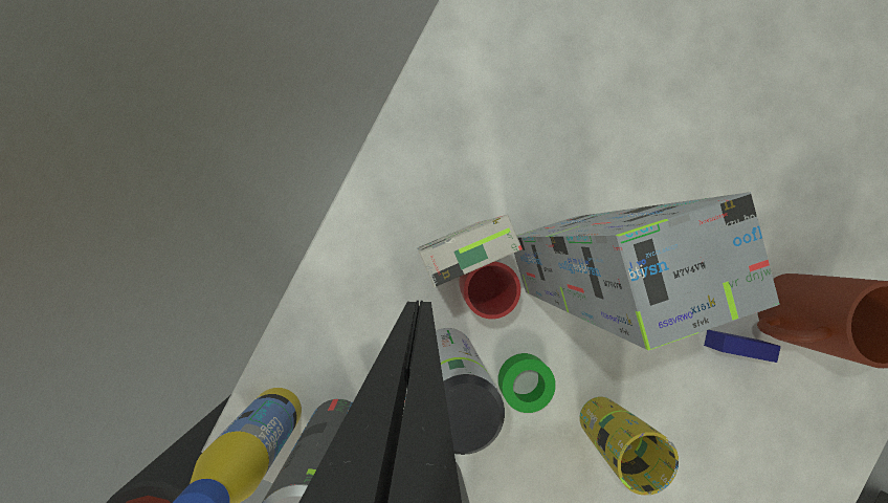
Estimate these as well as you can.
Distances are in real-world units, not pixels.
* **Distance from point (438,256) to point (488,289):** 143 mm
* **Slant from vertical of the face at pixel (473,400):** 90 deg
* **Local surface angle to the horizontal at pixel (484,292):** 1 deg
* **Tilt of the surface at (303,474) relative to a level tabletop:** 90 deg
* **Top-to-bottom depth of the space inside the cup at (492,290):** 55 mm
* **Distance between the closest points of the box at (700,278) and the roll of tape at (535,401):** 63 mm
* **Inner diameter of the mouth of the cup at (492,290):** 42 mm
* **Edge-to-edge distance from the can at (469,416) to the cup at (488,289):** 27 mm
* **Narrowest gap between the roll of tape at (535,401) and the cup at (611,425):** 43 mm
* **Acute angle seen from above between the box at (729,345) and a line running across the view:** 12 deg
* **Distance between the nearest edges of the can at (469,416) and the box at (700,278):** 74 mm
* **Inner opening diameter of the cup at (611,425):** 48 mm
